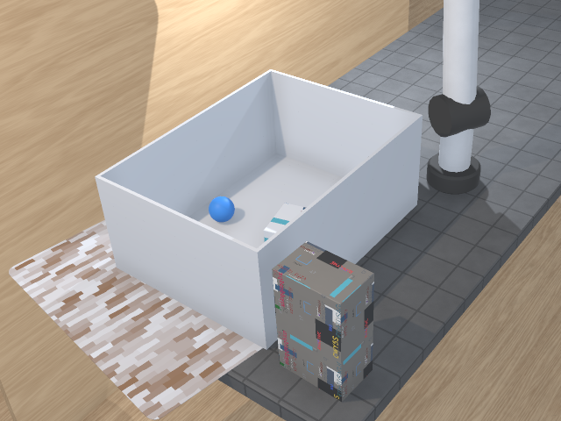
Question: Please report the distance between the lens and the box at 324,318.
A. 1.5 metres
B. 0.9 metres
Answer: B. 0.9 metres

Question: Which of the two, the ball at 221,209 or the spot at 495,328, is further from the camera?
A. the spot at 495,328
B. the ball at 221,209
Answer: A. the spot at 495,328

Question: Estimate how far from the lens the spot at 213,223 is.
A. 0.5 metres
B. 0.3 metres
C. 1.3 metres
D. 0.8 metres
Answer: C. 1.3 metres

